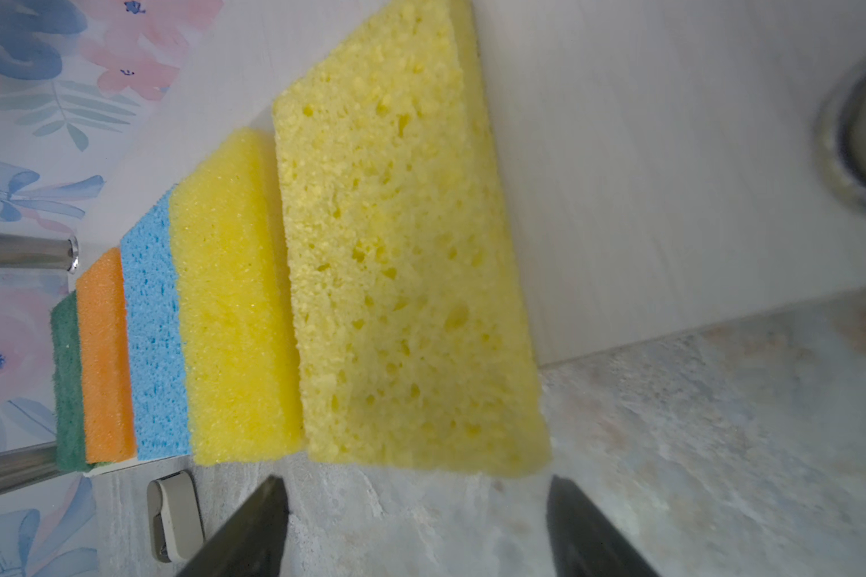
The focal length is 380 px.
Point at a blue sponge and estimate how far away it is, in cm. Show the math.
Location: (157, 373)
Endpoints: (144, 215), (164, 457)
Apparent span = sqrt((164 - 144)**2 + (457 - 215)**2) = 243 px
True span ~ 12.0 cm
Distance from the camera = focal length * true span / apparent span = 380 * 12.0 / 243 = 18.8 cm
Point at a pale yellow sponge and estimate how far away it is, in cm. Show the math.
Location: (420, 387)
Endpoints: (362, 26), (432, 467)
Apparent span = sqrt((432 - 362)**2 + (467 - 26)**2) = 447 px
True span ~ 11.9 cm
Distance from the camera = focal length * true span / apparent span = 380 * 11.9 / 447 = 10.1 cm
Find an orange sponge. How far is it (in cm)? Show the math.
Location: (100, 291)
Endpoints: (97, 260), (112, 461)
Apparent span = sqrt((112 - 97)**2 + (461 - 260)**2) = 202 px
True span ~ 11.5 cm
Distance from the camera = focal length * true span / apparent span = 380 * 11.5 / 202 = 21.6 cm
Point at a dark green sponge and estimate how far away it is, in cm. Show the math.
Location: (66, 320)
Endpoints: (59, 302), (74, 470)
Apparent span = sqrt((74 - 59)**2 + (470 - 302)**2) = 169 px
True span ~ 11.5 cm
Distance from the camera = focal length * true span / apparent span = 380 * 11.5 / 169 = 25.9 cm
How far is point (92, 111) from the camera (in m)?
0.38
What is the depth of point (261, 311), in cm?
13.9
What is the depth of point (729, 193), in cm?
7.6
